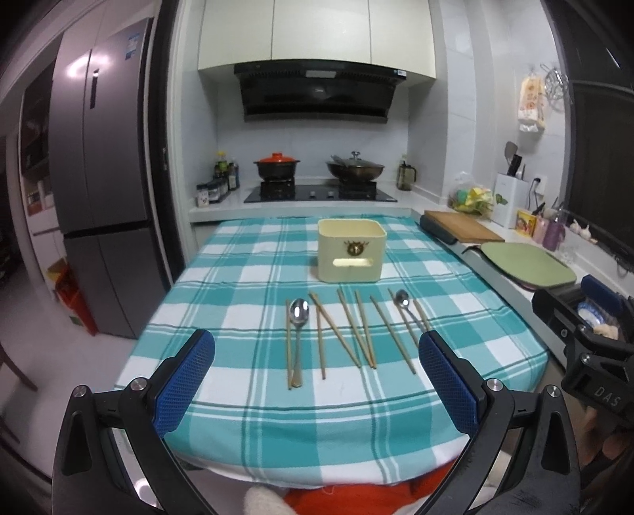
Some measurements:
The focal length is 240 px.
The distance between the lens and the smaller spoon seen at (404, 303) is 20 in.
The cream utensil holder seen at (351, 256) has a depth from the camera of 22 in.
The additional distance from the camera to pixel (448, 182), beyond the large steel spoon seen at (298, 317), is 25 in.
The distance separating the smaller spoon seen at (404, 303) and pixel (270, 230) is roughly 23 in.
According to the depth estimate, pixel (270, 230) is 36 in from the camera.
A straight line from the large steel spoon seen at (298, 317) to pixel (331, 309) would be 3 in long.
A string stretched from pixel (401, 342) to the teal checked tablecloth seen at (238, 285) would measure 16 in.
